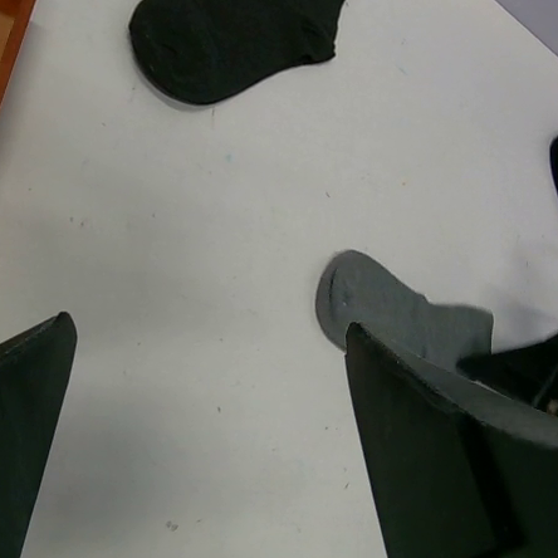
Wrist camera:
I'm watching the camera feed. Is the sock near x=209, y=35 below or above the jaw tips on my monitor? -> above
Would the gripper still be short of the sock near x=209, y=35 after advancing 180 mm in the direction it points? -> yep
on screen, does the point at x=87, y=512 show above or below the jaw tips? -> below
